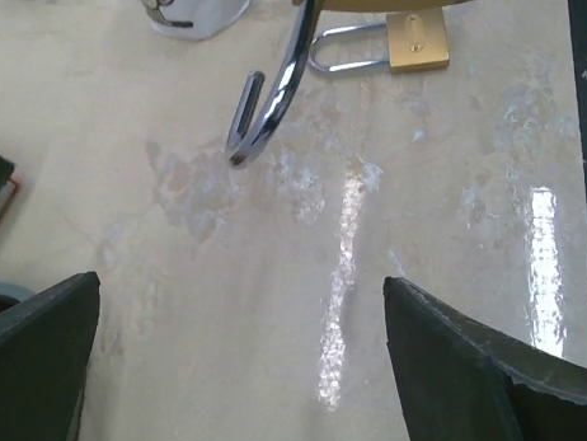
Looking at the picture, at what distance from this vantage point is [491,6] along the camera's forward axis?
0.41m

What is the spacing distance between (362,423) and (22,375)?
0.804ft

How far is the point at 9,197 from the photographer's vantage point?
0.44 meters

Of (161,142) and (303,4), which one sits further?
(161,142)

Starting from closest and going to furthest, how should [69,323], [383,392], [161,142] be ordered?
[69,323] → [383,392] → [161,142]

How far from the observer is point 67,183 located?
1.410 feet

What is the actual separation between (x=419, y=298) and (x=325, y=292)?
219 mm

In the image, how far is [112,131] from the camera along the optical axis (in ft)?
1.45

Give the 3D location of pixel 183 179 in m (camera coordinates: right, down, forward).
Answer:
(-0.091, -0.034, 0.404)

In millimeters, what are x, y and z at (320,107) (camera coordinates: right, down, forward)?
(22, -92, 404)

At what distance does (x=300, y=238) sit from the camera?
14.23 inches

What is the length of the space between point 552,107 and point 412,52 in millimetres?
109

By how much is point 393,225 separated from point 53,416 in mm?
271

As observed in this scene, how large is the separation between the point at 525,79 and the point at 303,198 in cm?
18.9

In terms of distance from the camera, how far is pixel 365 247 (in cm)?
34.8

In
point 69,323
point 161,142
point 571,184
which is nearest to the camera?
point 69,323

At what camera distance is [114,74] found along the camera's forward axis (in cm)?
47.4

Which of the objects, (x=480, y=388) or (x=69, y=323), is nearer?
(x=480, y=388)

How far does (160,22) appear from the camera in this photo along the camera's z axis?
0.46m

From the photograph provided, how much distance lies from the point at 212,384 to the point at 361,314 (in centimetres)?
11.0

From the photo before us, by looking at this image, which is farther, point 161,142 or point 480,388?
point 161,142

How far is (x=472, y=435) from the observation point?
0.294 ft

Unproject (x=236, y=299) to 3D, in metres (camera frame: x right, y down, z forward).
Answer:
(-0.040, 0.056, 0.353)
